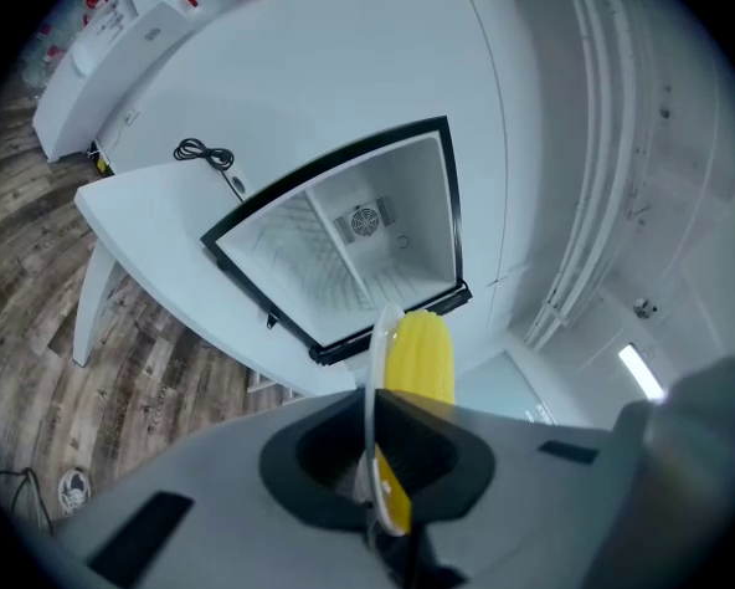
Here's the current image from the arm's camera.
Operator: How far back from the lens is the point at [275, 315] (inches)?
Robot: About 15.4 in
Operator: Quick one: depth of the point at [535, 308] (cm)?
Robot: About 233.8 cm
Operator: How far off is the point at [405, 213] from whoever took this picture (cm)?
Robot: About 52.6 cm
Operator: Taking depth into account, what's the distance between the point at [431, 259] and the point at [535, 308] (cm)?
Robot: About 306.9 cm
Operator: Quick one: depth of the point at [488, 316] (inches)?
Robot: About 80.4 in
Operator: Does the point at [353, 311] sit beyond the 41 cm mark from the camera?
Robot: Yes
